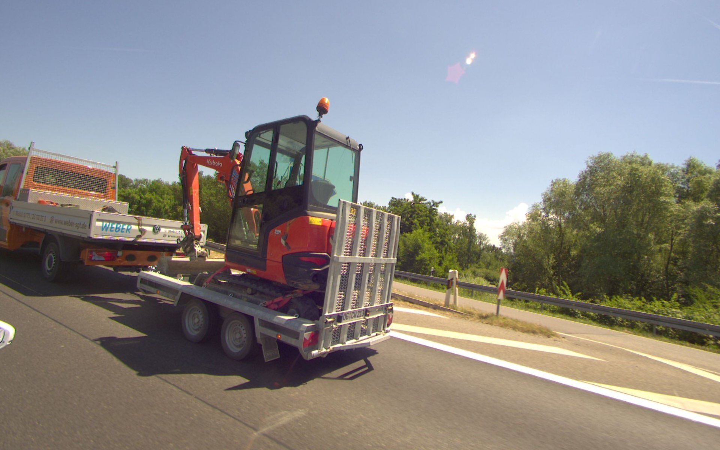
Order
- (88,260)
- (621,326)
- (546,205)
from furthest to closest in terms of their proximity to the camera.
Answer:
1. (546,205)
2. (621,326)
3. (88,260)

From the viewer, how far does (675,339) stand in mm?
13183

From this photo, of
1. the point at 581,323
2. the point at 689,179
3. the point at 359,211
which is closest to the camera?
the point at 359,211

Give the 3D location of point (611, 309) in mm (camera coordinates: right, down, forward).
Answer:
(9148, 2614, 13554)

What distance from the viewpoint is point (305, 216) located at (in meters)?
4.17

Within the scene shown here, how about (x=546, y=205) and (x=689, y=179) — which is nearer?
(x=689, y=179)

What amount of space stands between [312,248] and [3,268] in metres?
7.26

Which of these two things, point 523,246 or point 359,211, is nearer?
point 359,211

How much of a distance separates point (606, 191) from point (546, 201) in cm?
884

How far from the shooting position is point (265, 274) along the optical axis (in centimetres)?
609

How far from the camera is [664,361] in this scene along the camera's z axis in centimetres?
746

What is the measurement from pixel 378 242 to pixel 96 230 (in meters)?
4.77

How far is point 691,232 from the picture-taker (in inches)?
991

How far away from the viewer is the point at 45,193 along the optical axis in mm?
6989

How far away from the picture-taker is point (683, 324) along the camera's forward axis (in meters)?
11.9

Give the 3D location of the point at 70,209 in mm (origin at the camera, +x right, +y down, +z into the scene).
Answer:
(-5390, -454, 6842)

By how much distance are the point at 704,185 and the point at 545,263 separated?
1278 cm

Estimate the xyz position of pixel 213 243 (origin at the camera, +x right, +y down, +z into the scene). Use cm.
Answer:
(-258, 14, 643)

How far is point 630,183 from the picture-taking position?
1129 inches

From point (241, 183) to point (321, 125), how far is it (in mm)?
2440

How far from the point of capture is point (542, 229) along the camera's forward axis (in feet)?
109

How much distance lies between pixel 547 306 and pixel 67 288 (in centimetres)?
1785

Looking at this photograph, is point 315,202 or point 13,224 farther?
point 13,224
